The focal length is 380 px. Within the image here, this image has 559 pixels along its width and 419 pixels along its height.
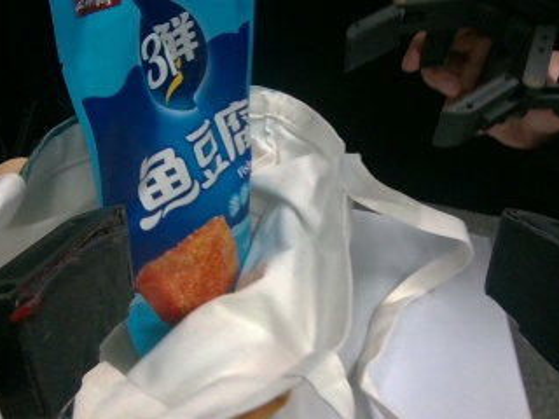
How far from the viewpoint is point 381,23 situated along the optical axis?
0.701 ft

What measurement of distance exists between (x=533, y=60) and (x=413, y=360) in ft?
0.734

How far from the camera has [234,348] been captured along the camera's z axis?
0.767 feet

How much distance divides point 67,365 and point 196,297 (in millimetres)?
195

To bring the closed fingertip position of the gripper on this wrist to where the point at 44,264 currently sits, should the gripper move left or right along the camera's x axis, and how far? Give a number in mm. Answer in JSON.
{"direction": "left", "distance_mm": 47}

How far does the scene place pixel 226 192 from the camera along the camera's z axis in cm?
25.5

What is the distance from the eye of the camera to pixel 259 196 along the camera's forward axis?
33.7cm

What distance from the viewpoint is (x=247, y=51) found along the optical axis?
255 mm

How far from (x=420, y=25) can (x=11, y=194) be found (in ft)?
0.759

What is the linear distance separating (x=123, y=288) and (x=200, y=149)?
15.3 cm

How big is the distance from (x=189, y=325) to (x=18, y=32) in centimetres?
127.0

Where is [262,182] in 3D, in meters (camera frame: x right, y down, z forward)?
(-0.015, -0.024, 0.336)

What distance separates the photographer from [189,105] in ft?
0.716

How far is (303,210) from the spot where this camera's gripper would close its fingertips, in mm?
207

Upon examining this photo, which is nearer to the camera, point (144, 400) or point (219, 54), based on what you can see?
point (144, 400)

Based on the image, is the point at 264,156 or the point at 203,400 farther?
the point at 264,156

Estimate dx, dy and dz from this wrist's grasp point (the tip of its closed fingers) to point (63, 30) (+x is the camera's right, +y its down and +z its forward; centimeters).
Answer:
(-8.3, -7.0, 1.7)

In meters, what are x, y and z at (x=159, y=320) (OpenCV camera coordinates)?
(-0.078, 0.072, 0.246)

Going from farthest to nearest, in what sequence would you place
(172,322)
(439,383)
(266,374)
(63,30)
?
(439,383)
(172,322)
(266,374)
(63,30)

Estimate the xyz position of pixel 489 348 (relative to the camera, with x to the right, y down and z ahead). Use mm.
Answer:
(173, 115, 313)

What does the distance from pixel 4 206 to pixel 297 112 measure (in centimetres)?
27.8

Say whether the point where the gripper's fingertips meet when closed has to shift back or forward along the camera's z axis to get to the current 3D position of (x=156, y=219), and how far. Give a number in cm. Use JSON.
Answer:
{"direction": "forward", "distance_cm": 9.4}

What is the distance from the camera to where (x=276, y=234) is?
30.4cm

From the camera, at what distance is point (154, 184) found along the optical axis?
0.207 meters

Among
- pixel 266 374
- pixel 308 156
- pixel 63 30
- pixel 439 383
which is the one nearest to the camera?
pixel 63 30

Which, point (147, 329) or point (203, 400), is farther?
point (147, 329)

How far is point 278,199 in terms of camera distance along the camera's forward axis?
0.329m
